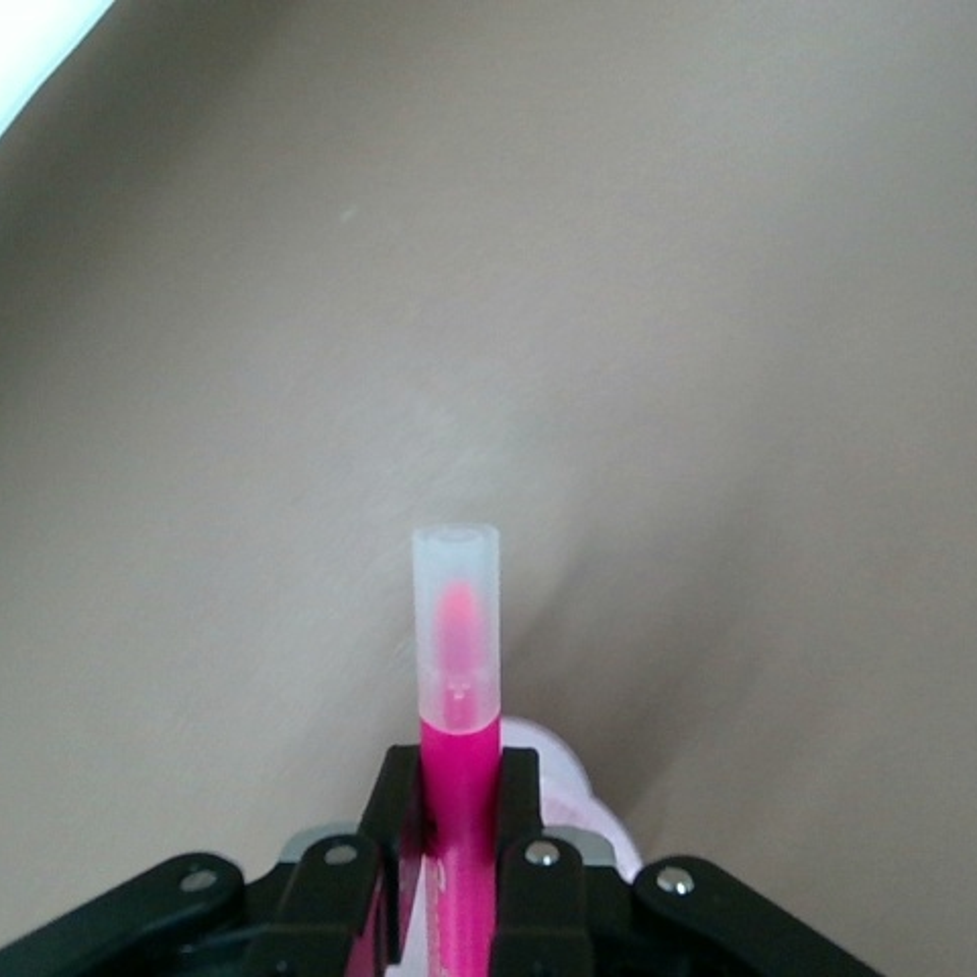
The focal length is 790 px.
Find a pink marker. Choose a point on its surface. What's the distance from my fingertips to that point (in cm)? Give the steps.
Where the fingertips would meet: at (459, 795), depth ≈ 16.4 cm
Pink marker: at (454, 558), depth ≈ 13.8 cm
Forward = object depth − fingertip depth = 13.8 − 16.4 = -2.6 cm
Right of the fingertips ≈ 0.1 cm
Down from the fingertips ≈ -5.2 cm
Straight-line distance = √(forward² + right² + down²) = √((-2.6)² + 0.1² + (-5.2)²) = 5.8 cm
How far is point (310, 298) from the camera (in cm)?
33.7
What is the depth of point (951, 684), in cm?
33.5
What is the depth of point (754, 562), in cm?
33.6
